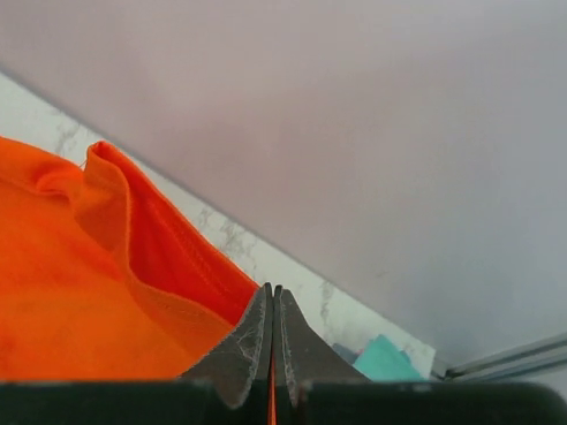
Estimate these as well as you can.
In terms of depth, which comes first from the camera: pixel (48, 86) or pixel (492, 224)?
Pixel (492, 224)
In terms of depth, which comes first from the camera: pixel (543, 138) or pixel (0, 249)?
Pixel (0, 249)
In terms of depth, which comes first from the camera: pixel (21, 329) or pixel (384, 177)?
Pixel (21, 329)
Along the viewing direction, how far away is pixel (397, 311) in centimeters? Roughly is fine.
Around 65 centimetres
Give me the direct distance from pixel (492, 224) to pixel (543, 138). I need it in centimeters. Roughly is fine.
Around 11 centimetres
